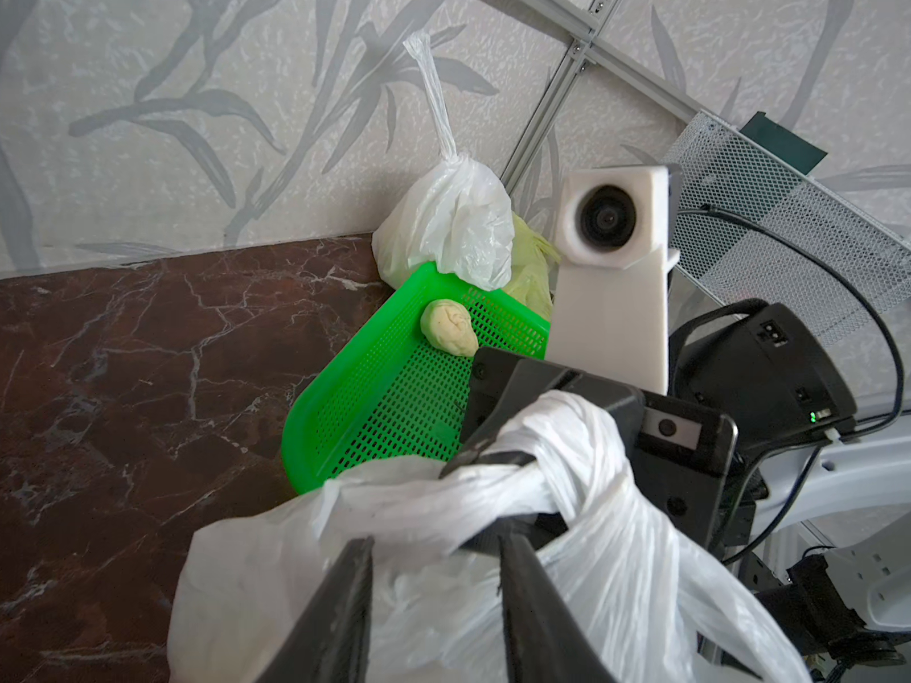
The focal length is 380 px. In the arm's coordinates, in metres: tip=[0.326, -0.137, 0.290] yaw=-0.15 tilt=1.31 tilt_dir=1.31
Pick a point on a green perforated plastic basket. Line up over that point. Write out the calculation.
Green perforated plastic basket: pixel (384, 402)
Spot straight below the gripper: (437, 555)
Offset right in the image ≈ 0.044 m, after correcting for the viewing angle (in raw pixels, the point is left of the landing spot)
Offset up in the image ≈ 0.255 m
Image right, in the arm's axes = (cos(yaw), sin(yaw)) = (cos(-0.15), sin(-0.15)) = (0.989, -0.149)
Image up, in the arm's axes = (-sin(yaw), cos(yaw)) = (0.149, 0.989)
Move = offset right · image right + offset up · image up = 0.044 · (0.989, -0.149) + 0.255 · (0.149, 0.989) = (0.082, 0.246) m
Target = tip + move = (0.326, -0.137) + (0.082, 0.246) = (0.408, 0.109) m
Distance to move = √(0.082² + 0.246²) = 0.259 m
Lined up to begin with (within 0.02 m)? 0.259 ≥ 0.02, so no
